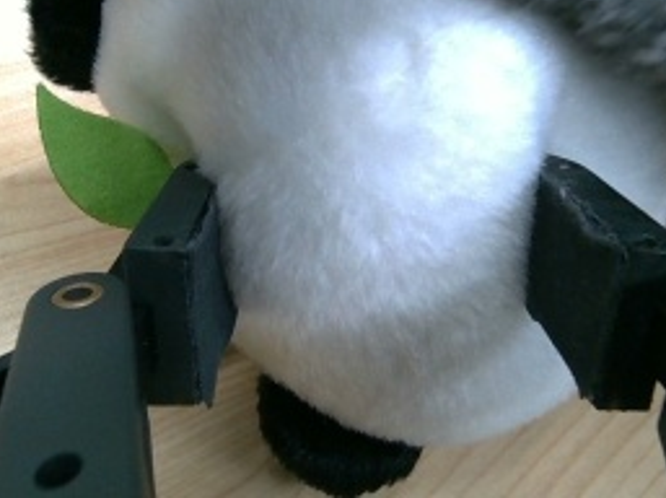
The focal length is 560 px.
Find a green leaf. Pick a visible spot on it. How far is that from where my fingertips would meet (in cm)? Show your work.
Where the fingertips would meet: pixel (366, 224), depth ≈ 11.4 cm
Green leaf: pixel (99, 156), depth ≈ 11.4 cm
Ahead = object depth - fingertip depth = 11.4 - 11.4 = 0.0 cm
Right of the fingertips ≈ -5.4 cm
Down from the fingertips ≈ -1.4 cm
Total distance = sqrt(ahead^2 + right^2 + down^2) = sqrt(0.0^2 + (-5.4)^2 + (-1.4)^2) = 5.6 cm
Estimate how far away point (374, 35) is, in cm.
8.8
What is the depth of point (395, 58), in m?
0.089
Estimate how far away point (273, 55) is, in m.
0.092
